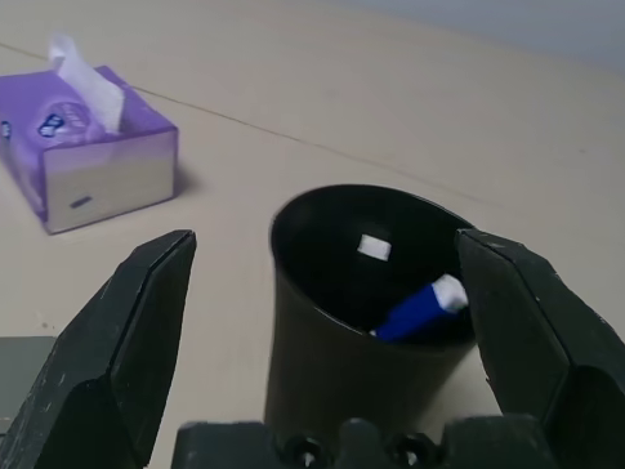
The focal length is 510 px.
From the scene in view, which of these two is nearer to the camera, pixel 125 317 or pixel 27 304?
pixel 125 317

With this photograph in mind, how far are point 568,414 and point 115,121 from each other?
0.947ft

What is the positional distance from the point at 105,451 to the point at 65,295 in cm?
22.3

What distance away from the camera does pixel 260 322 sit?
0.956 feet

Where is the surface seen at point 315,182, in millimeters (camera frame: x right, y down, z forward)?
(2, -44, 424)

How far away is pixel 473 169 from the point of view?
49.3 centimetres

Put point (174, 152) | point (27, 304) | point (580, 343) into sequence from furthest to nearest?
1. point (174, 152)
2. point (27, 304)
3. point (580, 343)

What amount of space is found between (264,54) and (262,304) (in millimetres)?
452

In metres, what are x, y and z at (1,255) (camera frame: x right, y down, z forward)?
(-0.186, 0.013, 0.292)

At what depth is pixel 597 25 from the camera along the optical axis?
47.12 inches

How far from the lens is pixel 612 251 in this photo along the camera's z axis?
42.2 centimetres

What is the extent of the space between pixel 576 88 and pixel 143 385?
84.6 centimetres

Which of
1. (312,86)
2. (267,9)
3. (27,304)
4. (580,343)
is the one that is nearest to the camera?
(580,343)

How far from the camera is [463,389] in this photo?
0.282 m

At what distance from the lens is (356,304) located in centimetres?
22.5

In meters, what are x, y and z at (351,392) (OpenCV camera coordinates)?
(0.012, 0.050, 0.166)

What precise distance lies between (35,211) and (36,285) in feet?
0.203

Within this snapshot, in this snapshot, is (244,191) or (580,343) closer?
(580,343)

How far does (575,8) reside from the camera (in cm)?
119.3

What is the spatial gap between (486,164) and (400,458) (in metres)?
0.483

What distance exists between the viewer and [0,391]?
0.199 metres

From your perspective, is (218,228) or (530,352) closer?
(530,352)

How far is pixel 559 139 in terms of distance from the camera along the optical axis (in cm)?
59.5
